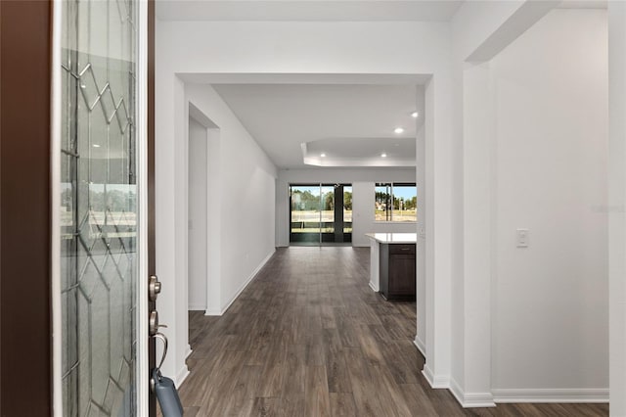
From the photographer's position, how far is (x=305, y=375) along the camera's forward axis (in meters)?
2.62

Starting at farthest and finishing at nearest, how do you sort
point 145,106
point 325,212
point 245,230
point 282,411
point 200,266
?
point 325,212, point 245,230, point 200,266, point 282,411, point 145,106

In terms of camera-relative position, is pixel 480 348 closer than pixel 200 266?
Yes

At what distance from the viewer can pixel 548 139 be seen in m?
2.35

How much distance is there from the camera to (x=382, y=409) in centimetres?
219

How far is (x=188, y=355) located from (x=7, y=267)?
9.19 feet

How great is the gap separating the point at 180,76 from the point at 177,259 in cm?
138

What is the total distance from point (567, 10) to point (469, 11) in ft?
2.43

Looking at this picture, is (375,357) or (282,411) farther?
(375,357)

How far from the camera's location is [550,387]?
2.36 meters

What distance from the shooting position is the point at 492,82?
236 cm

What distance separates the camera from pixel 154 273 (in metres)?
1.12

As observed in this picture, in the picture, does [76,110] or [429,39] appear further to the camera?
[429,39]

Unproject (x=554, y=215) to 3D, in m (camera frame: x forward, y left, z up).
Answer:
(2.36, -1.65, -0.05)

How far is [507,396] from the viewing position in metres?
2.35

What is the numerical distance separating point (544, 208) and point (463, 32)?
1.31 m

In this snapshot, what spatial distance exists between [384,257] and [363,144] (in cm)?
392

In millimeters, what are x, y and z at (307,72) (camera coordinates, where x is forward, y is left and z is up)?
(2557, 40, 1005)

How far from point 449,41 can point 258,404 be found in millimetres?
2867

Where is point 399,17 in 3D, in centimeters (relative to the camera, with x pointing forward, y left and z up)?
(250, -63, 139)

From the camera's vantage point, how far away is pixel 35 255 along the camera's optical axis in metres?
0.55

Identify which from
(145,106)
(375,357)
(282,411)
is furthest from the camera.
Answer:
(375,357)

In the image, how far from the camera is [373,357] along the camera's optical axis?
293cm
